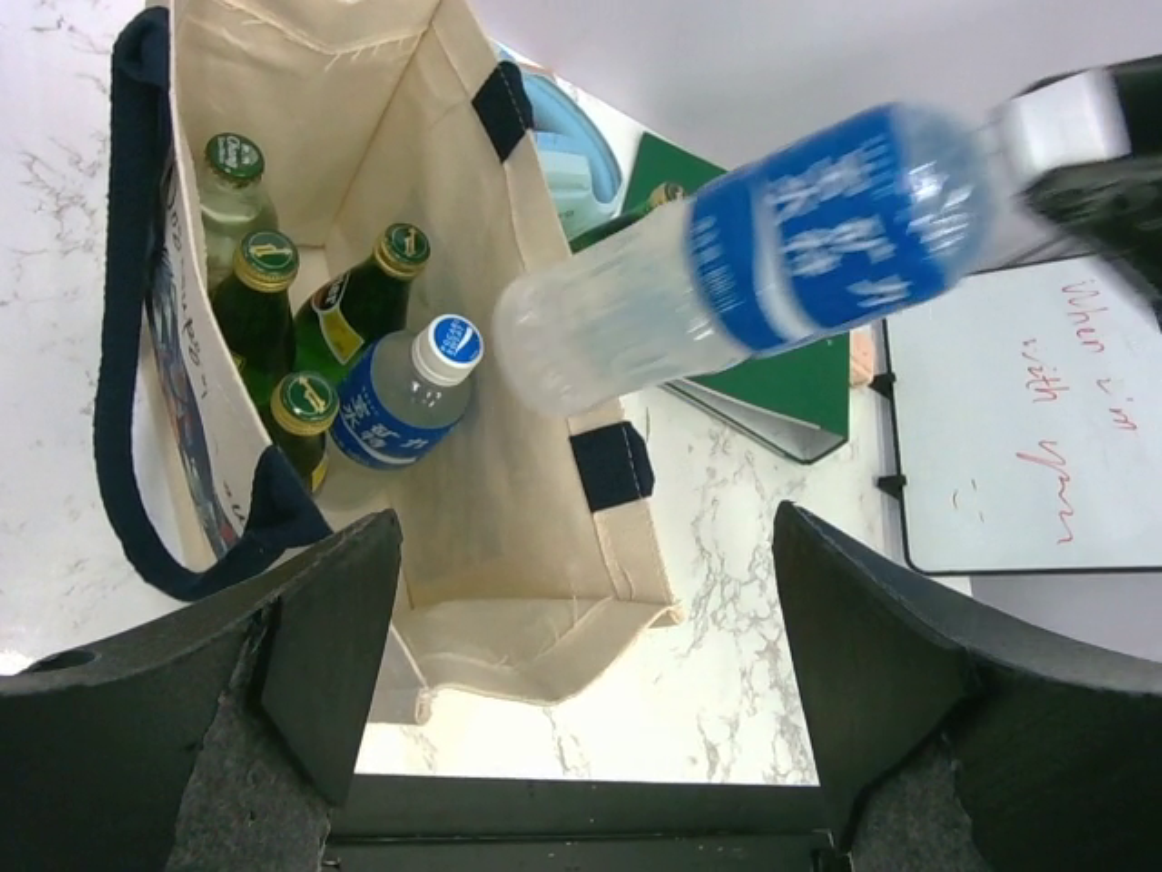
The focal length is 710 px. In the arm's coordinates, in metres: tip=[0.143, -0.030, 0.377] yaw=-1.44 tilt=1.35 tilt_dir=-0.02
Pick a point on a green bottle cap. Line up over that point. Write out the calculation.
Green bottle cap: pixel (236, 158)
Where the gripper would land: (258, 679)
Gap right in the image ≈ -0.081 m
Gap up in the image ≈ 0.230 m
Image right, in the arm's axes = (cos(yaw), sin(yaw)) = (cos(-1.44), sin(-1.44)) = (0.130, -0.991)
Image up, in the arm's axes = (-sin(yaw), cos(yaw)) = (0.991, 0.130)
Move = gap right * image right + gap up * image up = -0.081 * (0.130, -0.991) + 0.230 * (0.991, 0.130) = (0.217, 0.110) m
Goal = tip + move = (0.143, -0.030) + (0.217, 0.110) = (0.360, 0.080) m
Distance to move = sqrt(0.217^2 + 0.110^2) = 0.243 m
Lined up before moving (within 0.02 m)? 0.243 >= 0.02, so no
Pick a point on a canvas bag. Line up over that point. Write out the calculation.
Canvas bag: pixel (382, 108)
Where the gripper would land: (258, 679)
Gap right in the image ≈ -0.017 m, ignoring height (the point only appears right of the landing spot because of the viewpoint)
Gap up in the image ≈ 0.301 m
Image right, in the arm's axes = (cos(yaw), sin(yaw)) = (cos(-1.44), sin(-1.44)) = (0.130, -0.991)
Image up, in the arm's axes = (-sin(yaw), cos(yaw)) = (0.991, 0.130)
Move = gap right * image right + gap up * image up = -0.017 * (0.130, -0.991) + 0.301 * (0.991, 0.130) = (0.296, 0.056) m
Goal = tip + move = (0.143, -0.030) + (0.296, 0.056) = (0.439, 0.026) m
Distance to move = sqrt(0.296^2 + 0.056^2) = 0.301 m
Lined up before moving (within 0.02 m)? 0.301 >= 0.02, so no
